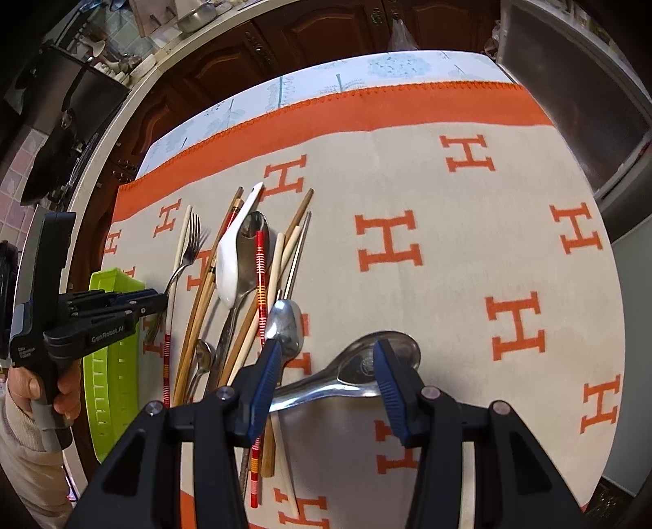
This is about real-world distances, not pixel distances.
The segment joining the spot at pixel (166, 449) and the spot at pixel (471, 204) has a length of 8.9 inches.
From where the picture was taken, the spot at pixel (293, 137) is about 9.2 inches away.
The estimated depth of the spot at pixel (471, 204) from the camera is 6.4 inches.
